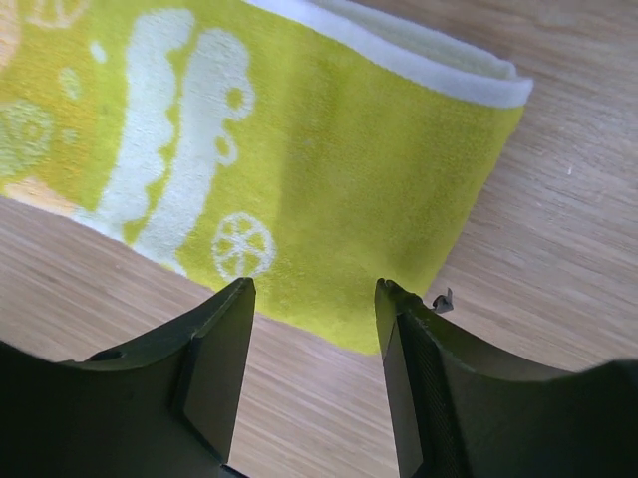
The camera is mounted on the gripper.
1. Teleop check — nudging the hand 1 centimetre forward, would it still be short of the towel at (306, 146)?
yes
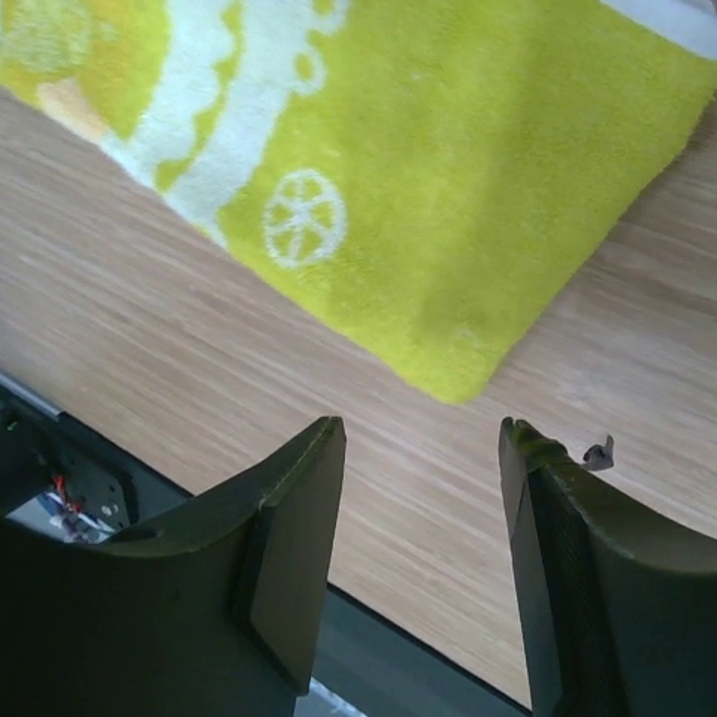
2. Teleop check — nudging the hand 8 centimetres forward, would it still be short of the towel at (417, 165)?
no
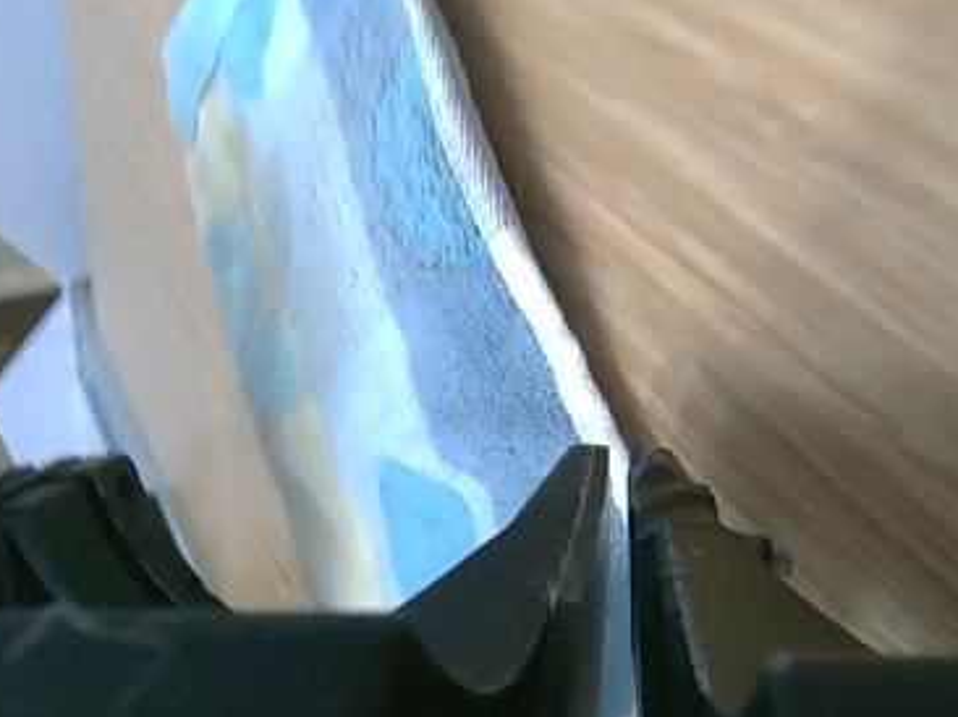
3. Teleop check — nudging the hand 8 centimetres forward, would it still be short of the blue towel at (417, 388)?
no
